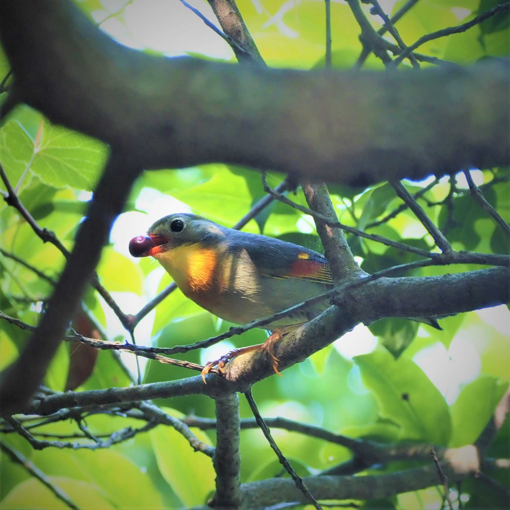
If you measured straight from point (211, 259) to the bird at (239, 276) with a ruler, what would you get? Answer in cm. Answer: approx. 1.8 centimeters
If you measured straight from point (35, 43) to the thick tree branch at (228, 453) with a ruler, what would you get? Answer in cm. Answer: approx. 22.3 centimeters
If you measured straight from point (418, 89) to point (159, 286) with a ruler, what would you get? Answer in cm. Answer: approx. 21.7 centimeters
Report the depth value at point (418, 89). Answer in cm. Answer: approx. 21.0 centimeters
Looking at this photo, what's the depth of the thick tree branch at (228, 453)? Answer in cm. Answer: approx. 35.5 centimeters
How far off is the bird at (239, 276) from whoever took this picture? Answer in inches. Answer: approx. 14.1 inches
